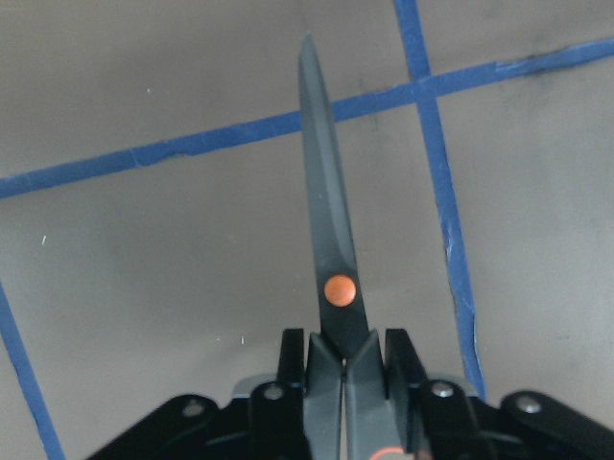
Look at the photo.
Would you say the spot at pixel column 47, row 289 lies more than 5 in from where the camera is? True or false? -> True
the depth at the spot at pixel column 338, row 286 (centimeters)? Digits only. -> 14.2
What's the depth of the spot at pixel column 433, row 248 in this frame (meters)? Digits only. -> 0.239
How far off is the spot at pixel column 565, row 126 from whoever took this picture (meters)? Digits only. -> 0.229
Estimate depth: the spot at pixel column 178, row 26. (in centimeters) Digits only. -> 21.8
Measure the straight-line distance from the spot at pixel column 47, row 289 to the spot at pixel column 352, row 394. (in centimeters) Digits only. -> 18.5
